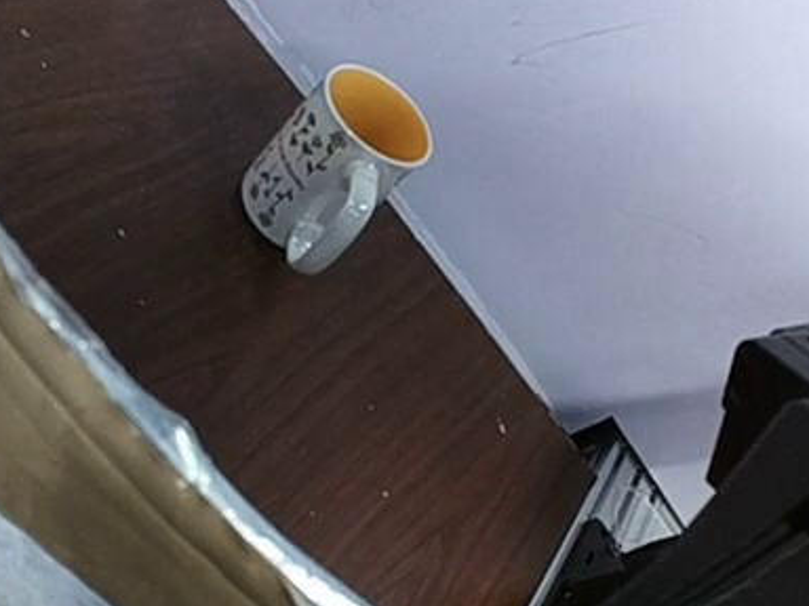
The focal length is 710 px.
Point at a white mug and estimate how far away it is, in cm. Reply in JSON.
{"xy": [323, 177], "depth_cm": 44.0}
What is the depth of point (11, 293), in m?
0.082
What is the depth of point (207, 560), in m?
0.093
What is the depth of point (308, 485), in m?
0.443
